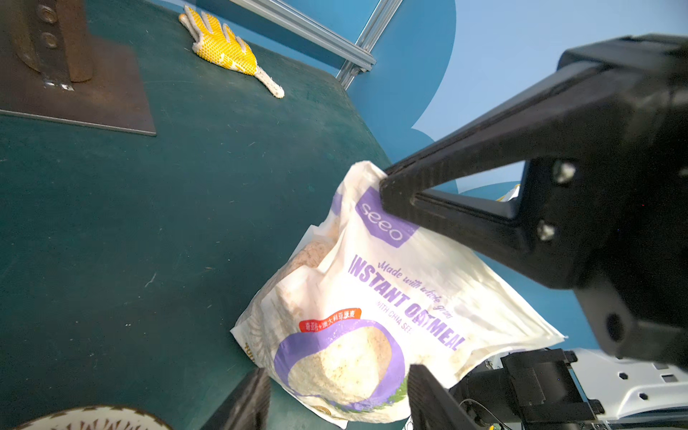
Would you say the bag at 372,316 is left or right of the gripper?
Options: left | right
right
How far is the bag at 372,316 in front of your fingers, counting only the gripper's forward direction?
Options: 9.7 centimeters | 5.8 centimeters | 3.4 centimeters
3.4 centimeters
